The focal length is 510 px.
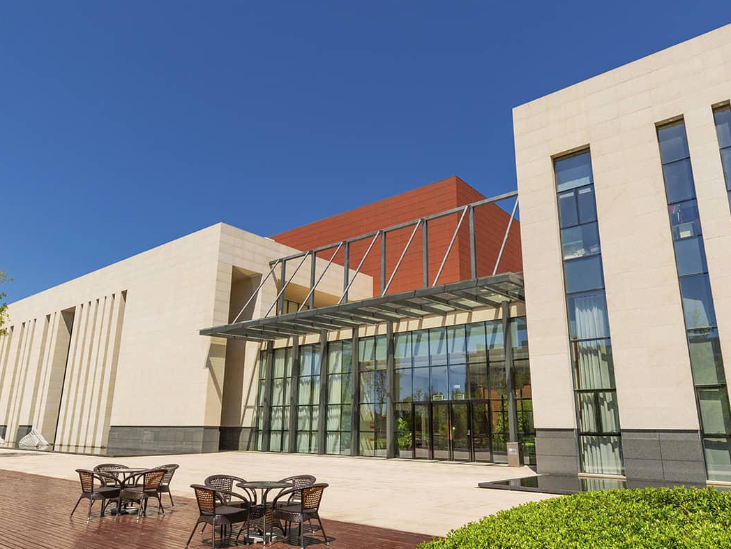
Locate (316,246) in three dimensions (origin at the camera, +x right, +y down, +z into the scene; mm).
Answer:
(-4464, -2479, 46749)

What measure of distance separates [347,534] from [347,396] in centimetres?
2006

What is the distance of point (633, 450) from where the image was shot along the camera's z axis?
15.5 meters

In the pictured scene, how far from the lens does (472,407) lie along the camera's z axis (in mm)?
23960

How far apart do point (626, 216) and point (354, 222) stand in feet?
96.1

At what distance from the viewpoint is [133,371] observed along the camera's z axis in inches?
1337

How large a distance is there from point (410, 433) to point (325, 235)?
80.1ft

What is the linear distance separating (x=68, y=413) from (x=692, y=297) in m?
41.2

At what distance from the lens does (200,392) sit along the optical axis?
97.9ft

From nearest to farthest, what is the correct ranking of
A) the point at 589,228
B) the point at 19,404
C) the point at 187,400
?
the point at 589,228 → the point at 187,400 → the point at 19,404

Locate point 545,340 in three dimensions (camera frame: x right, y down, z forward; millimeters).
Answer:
(6348, 2358, 18069)

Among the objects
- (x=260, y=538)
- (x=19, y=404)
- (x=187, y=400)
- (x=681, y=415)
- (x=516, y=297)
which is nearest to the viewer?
(x=260, y=538)

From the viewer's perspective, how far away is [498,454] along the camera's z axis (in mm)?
22788

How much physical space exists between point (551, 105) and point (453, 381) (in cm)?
1296

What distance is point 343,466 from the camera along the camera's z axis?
21.7 meters

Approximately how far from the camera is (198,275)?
32.2 metres

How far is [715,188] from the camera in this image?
15.9 m

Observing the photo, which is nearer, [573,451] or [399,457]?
[573,451]

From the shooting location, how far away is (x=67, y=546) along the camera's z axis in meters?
7.79

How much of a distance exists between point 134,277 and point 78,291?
8.43m

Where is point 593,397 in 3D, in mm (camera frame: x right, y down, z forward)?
(7575, 4107, 16854)

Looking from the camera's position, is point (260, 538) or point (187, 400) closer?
point (260, 538)

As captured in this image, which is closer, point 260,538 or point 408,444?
point 260,538
